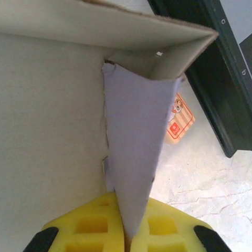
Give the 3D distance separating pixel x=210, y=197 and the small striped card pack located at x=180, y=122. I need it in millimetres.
approx. 87 mm
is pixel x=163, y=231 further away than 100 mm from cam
no
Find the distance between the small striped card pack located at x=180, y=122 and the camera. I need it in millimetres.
approx. 158 mm
